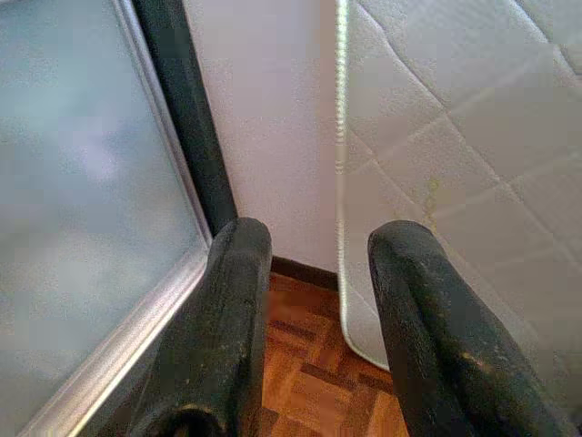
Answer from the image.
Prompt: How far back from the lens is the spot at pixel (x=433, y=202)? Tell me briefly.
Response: The range from the camera to the spot at pixel (x=433, y=202) is 47.7cm.

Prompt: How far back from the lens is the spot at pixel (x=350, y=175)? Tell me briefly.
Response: The range from the camera to the spot at pixel (x=350, y=175) is 51.1cm.

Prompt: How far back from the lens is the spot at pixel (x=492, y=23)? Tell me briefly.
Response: The range from the camera to the spot at pixel (x=492, y=23) is 33.2cm.

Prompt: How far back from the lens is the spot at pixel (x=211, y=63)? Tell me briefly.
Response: The range from the camera to the spot at pixel (x=211, y=63) is 66.2cm.

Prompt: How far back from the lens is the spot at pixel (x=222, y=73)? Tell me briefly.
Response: The range from the camera to the spot at pixel (x=222, y=73) is 66.4cm.

